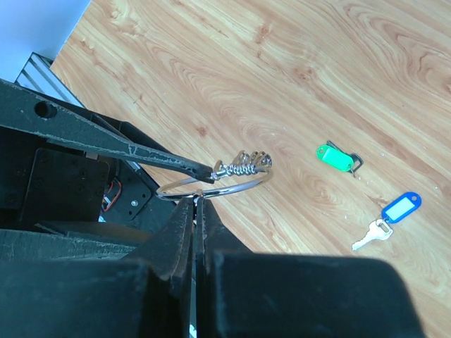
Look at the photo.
(1) Would turning the camera right swing it toward or away from the blue tag @ x=405, y=204?
A: away from
B: toward
Solution: B
(2) Which side edge of the image is the blue tag @ x=405, y=204 not close to, left or right?
A: right
B: left
Solution: B
